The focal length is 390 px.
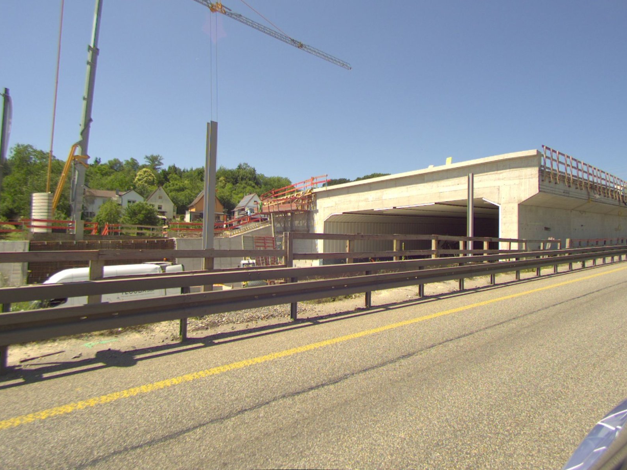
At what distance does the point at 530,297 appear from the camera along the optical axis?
9.42 metres

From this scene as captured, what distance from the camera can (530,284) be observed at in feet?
39.0

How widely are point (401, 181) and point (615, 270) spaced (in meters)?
15.6

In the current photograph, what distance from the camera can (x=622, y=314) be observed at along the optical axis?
295 inches

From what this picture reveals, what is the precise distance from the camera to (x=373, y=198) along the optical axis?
105ft

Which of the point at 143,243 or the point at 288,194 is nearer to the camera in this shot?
the point at 143,243

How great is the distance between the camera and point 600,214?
35496 millimetres

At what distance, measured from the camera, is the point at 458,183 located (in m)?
26.6

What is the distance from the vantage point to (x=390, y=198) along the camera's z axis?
3066cm

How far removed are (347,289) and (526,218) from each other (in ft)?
69.7

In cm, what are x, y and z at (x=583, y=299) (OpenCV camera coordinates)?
(610, 141, 908)

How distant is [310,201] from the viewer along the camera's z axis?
37.5 m

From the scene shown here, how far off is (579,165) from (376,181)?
45.7ft

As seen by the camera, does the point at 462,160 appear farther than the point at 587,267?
Yes

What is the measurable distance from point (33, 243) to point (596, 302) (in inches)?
1208

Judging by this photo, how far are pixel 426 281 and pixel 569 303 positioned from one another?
9.84 ft

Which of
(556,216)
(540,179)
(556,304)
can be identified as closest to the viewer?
(556,304)

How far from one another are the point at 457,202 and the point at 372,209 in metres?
6.86

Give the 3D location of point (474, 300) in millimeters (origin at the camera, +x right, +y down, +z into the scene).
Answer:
(3568, 1410, 8807)

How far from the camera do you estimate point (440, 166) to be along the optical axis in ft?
89.6

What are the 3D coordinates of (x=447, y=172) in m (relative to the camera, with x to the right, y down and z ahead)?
(9.56, -4.34, 28.14)

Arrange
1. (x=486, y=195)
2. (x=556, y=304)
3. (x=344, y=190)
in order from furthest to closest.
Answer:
(x=344, y=190), (x=486, y=195), (x=556, y=304)
